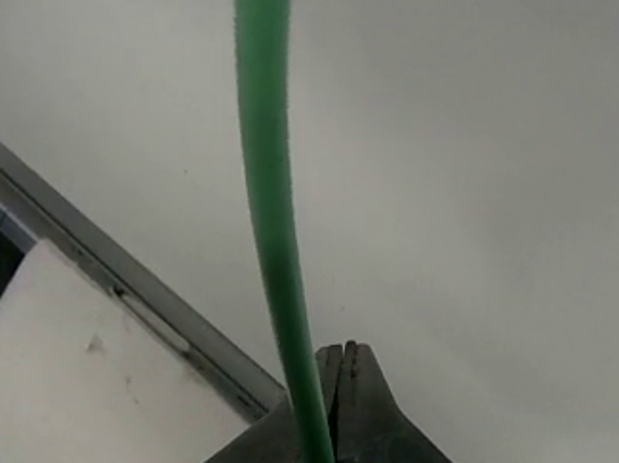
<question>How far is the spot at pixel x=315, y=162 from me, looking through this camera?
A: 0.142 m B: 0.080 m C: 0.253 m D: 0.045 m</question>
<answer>C: 0.253 m</answer>
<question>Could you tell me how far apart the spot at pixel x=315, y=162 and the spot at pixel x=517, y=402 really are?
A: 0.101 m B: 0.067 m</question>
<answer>A: 0.101 m</answer>
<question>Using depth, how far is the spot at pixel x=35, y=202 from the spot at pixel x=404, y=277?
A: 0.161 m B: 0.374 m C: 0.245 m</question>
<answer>A: 0.161 m</answer>
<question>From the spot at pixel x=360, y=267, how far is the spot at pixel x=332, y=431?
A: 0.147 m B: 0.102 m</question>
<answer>A: 0.147 m</answer>
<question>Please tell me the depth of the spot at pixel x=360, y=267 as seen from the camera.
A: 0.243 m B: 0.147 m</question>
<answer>A: 0.243 m</answer>
